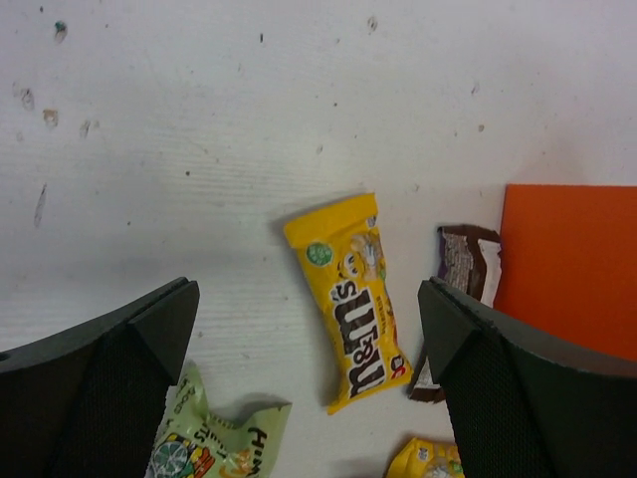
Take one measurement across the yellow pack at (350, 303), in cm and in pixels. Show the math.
Physical size ≈ 12.2 cm
Edges: (327, 206), (372, 392)
Size in pixels = sqrt((372 - 327)^2 + (392 - 206)^2) = 191 px
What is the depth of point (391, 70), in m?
0.244
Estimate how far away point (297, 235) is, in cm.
21.5
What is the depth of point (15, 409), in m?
0.069
